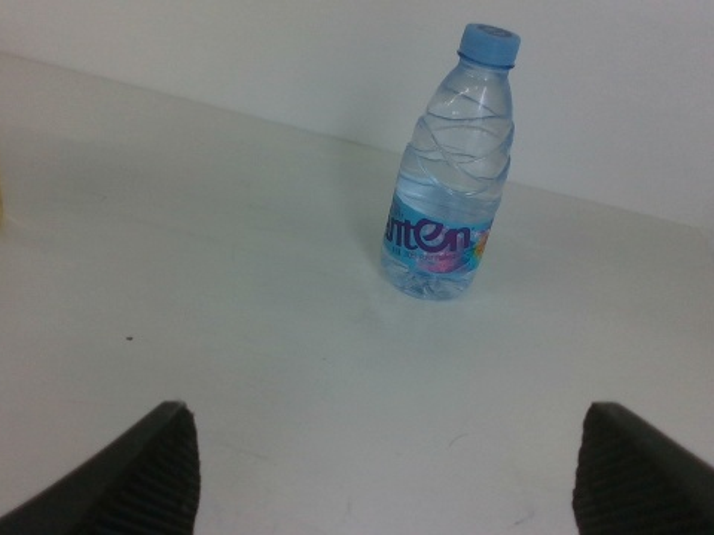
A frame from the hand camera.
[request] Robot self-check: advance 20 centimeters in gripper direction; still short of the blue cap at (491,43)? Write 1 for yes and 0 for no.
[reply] 1
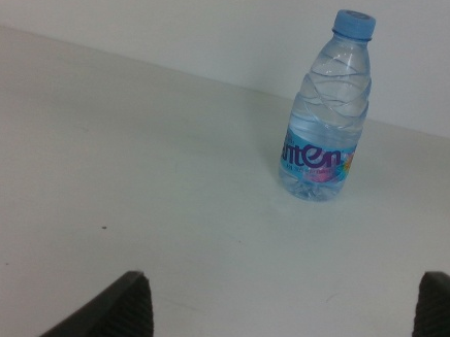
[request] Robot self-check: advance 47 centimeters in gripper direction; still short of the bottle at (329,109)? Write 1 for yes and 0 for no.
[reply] 0
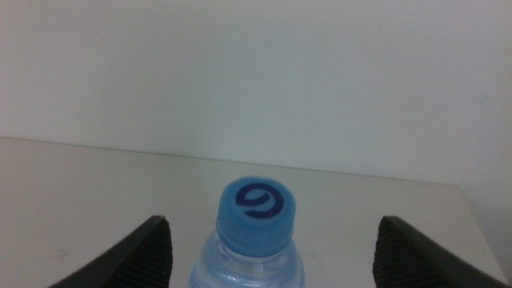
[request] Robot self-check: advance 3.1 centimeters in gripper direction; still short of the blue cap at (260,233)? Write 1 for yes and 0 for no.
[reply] 0
